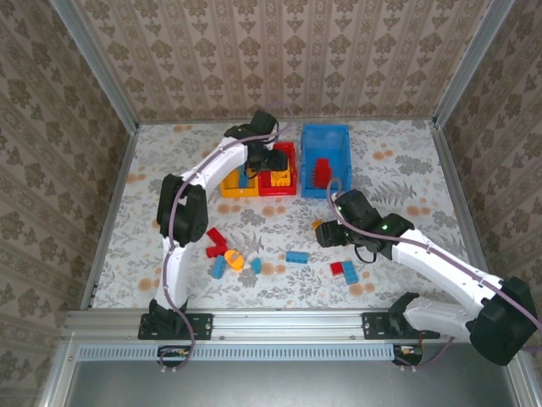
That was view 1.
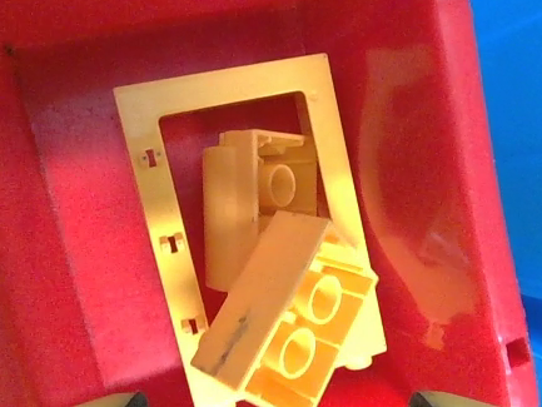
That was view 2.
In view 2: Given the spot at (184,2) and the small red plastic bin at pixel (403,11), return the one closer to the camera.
The small red plastic bin at pixel (403,11)
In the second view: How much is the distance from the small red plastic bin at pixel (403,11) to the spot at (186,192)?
8.4 cm
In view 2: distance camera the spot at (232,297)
12.7 cm
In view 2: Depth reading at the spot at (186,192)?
16.2 cm
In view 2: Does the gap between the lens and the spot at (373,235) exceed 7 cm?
Yes
